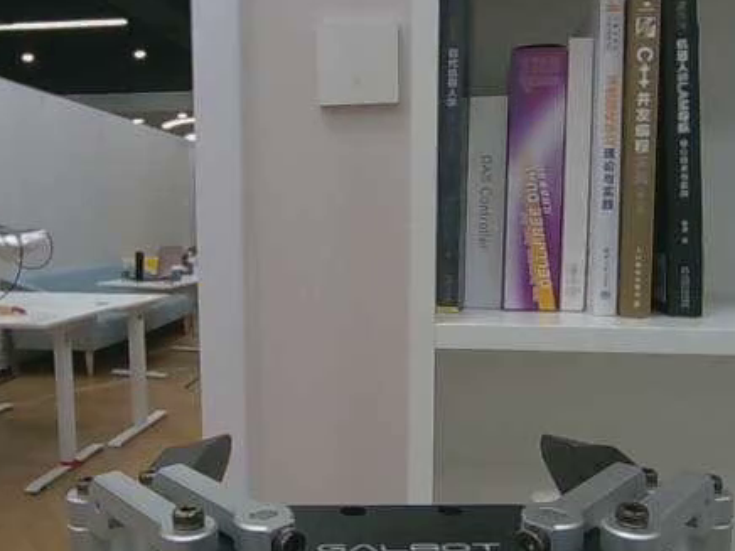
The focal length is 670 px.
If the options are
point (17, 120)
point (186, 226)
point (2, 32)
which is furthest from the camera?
point (186, 226)

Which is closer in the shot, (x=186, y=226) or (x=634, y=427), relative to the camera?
(x=634, y=427)

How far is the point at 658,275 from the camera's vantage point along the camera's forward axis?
50.7 centimetres

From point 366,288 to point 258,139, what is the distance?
0.199 meters

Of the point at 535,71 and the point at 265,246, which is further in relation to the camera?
the point at 265,246

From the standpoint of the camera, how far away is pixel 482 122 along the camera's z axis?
0.524 metres

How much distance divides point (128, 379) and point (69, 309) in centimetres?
159.8

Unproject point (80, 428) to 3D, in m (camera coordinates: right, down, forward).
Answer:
(-1.579, 0.843, 3.561)

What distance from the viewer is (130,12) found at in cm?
621.9

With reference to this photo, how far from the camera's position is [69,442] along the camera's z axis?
2951 mm

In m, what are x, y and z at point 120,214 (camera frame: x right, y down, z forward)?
(-2.239, -0.548, 5.950)

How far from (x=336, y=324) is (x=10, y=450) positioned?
3132 millimetres

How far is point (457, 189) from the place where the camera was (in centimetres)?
51.4

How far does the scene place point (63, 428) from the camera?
2934 millimetres

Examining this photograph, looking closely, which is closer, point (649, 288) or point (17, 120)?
point (649, 288)

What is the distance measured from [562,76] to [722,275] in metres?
0.300

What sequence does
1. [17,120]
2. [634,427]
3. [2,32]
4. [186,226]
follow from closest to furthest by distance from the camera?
1. [634,427]
2. [17,120]
3. [2,32]
4. [186,226]

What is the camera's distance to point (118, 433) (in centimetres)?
351.3

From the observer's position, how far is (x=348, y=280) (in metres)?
0.717

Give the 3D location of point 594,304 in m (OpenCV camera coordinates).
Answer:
(0.171, 0.022, 0.502)

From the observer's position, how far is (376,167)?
70.3 centimetres

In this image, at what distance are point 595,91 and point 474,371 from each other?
1.048 feet

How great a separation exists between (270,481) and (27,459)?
284.4 cm
